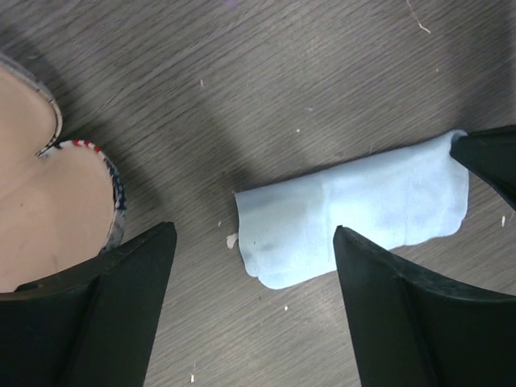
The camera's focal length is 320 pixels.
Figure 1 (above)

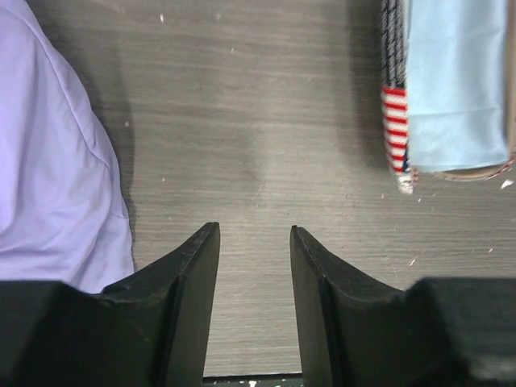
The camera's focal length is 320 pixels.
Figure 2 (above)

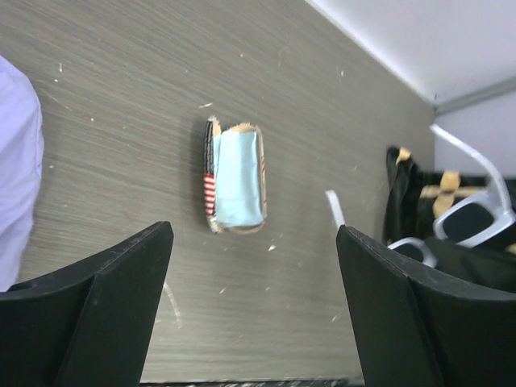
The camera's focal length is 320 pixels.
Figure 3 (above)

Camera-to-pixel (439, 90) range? The camera is 89.3 centimetres from pixel (439, 90).
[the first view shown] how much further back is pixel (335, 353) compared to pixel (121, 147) 8.5 centimetres more distance.
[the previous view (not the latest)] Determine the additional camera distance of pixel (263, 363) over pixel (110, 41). The gap is 8.3 centimetres.
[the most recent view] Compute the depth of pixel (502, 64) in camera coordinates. I'd estimate 77.3 centimetres.
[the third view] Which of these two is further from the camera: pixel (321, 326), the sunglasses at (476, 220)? Pixel (321, 326), it's more distant.
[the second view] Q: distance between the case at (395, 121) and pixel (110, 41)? I'd say 18.9 centimetres.
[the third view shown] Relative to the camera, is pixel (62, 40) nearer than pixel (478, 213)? no
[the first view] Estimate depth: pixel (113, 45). It's roughly 12.7 centimetres from the lens.
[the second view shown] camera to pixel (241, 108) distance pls It's 22.6 centimetres away.
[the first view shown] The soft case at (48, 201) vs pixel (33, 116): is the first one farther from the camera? yes
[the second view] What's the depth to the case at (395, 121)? Approximately 19.3 centimetres.
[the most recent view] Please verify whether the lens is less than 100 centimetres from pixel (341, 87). yes
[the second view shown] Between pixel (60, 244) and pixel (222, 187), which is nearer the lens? I'd say pixel (60, 244).
